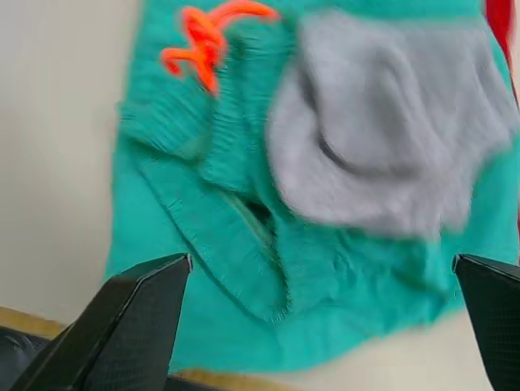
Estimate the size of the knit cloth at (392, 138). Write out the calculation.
Actual size ≈ 8.9 cm
Edges: (388, 234), (399, 22)
Size in the image = √((399 - 388)² + (234 - 22)²) = 212 px
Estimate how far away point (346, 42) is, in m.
0.14
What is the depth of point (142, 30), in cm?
18.9
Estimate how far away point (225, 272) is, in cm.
16.7
